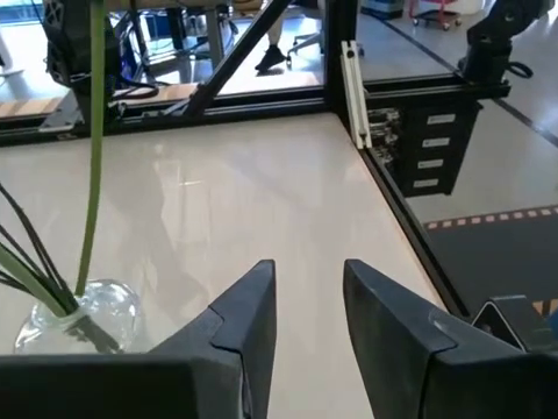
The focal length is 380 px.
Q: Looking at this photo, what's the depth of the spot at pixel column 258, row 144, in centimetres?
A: 52.9 cm.
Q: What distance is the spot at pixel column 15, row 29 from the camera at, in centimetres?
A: 340.4 cm.
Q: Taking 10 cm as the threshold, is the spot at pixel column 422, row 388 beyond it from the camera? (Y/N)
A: N.
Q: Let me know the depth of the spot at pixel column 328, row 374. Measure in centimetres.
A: 27.0 cm.
